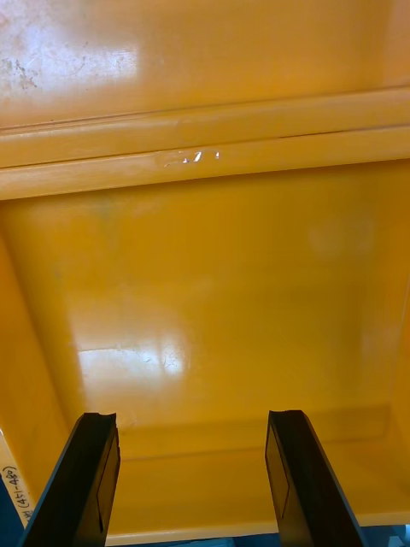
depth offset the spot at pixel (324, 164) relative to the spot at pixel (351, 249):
-8.6 cm
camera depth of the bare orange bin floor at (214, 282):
25.7 cm
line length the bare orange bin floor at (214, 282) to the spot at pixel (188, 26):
16.6 cm
